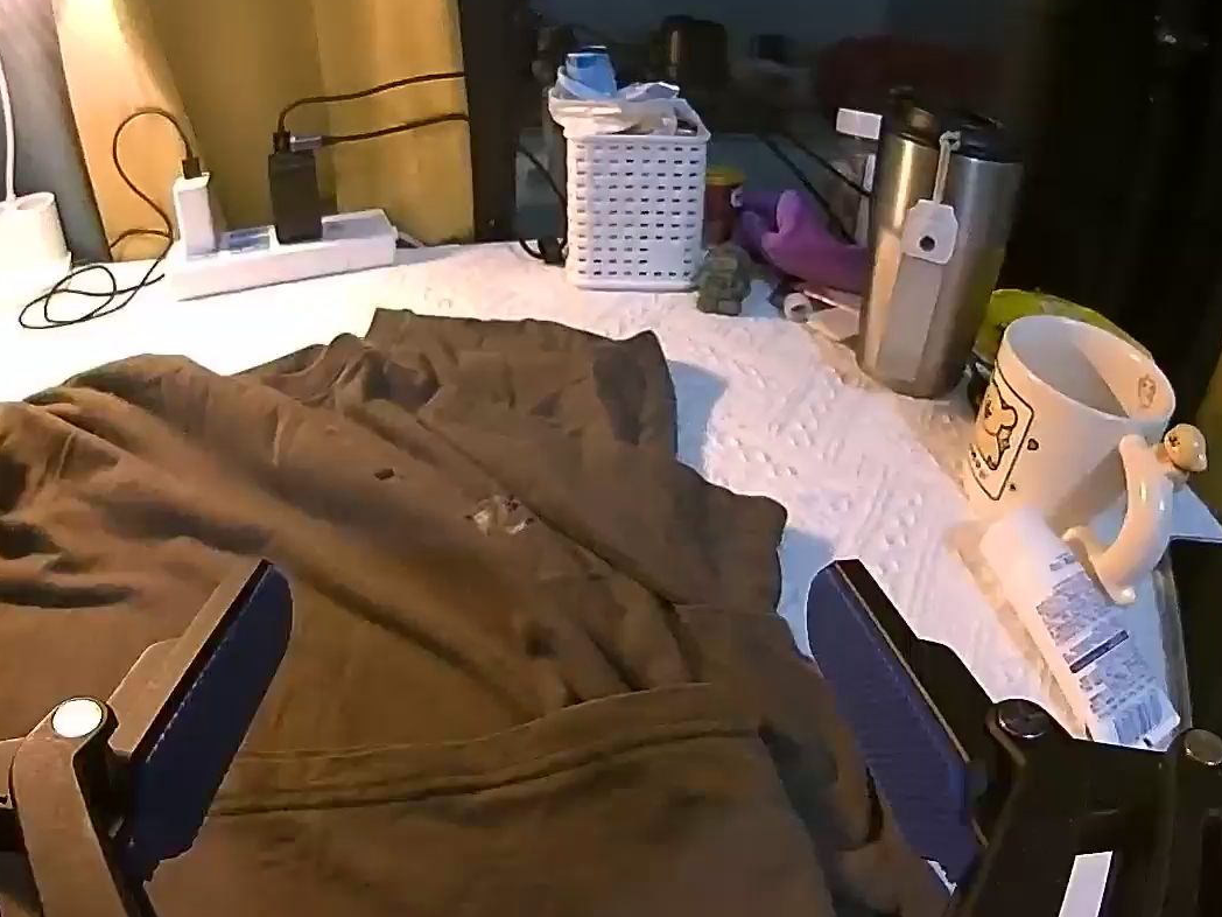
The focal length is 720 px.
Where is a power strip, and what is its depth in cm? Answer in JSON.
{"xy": [358, 242], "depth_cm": 55.0}
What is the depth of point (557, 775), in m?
0.20
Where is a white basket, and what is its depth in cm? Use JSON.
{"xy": [637, 188], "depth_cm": 48.0}
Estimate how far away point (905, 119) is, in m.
0.34
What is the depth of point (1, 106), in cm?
46.9
